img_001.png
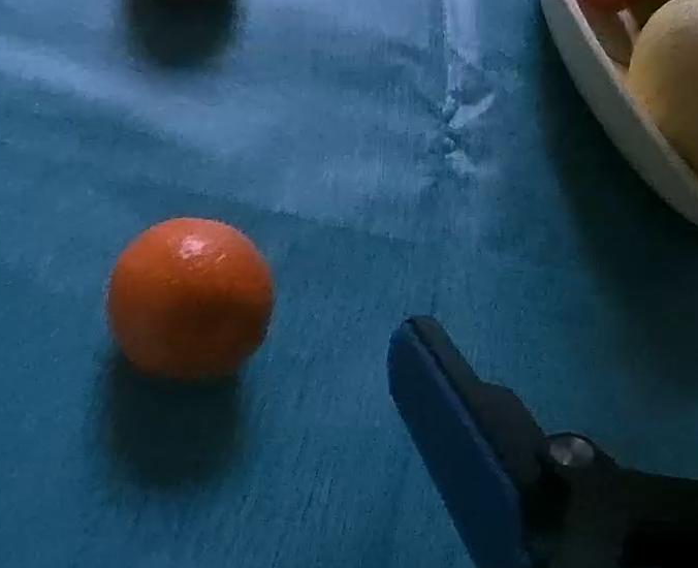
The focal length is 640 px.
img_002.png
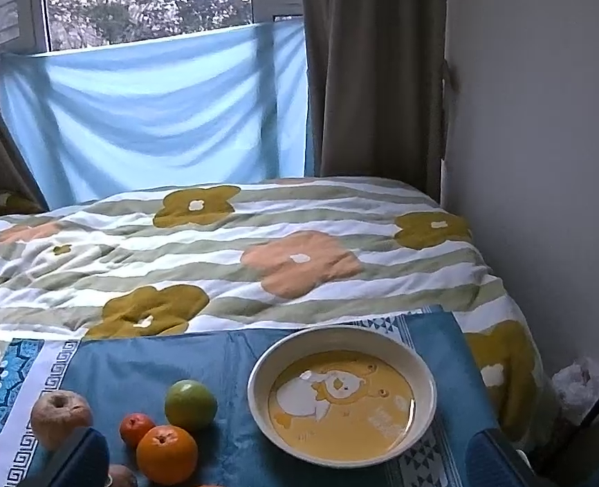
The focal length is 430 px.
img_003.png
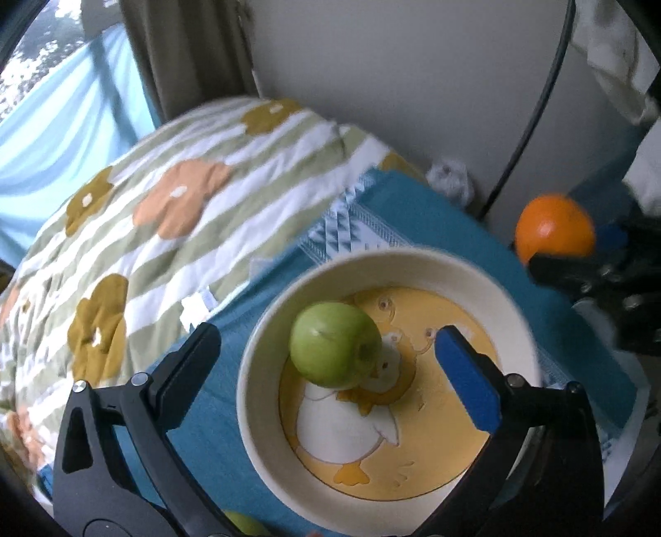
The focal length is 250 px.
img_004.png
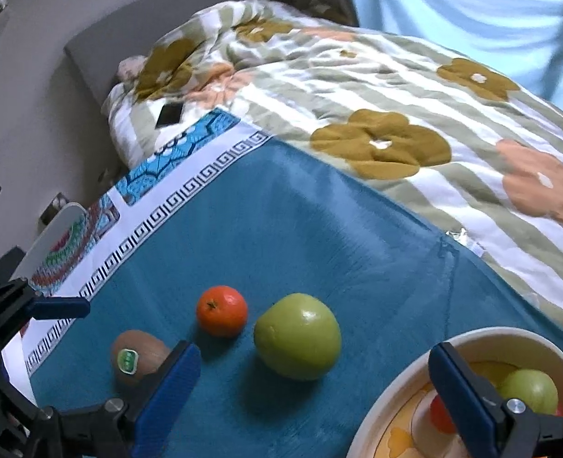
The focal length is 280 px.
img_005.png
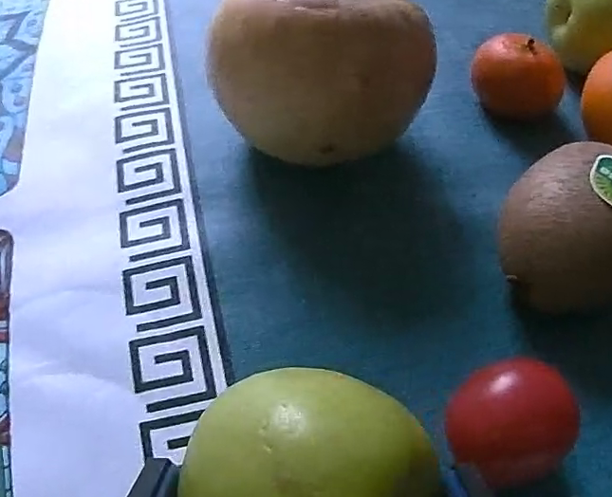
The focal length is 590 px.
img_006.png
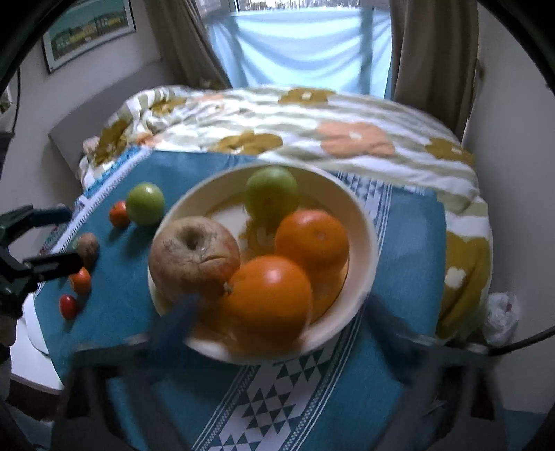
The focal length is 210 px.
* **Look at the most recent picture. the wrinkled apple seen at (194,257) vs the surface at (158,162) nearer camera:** The wrinkled apple seen at (194,257).
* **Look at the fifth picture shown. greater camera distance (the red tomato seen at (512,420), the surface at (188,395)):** The surface at (188,395).
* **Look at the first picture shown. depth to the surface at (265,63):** 18.2 cm.
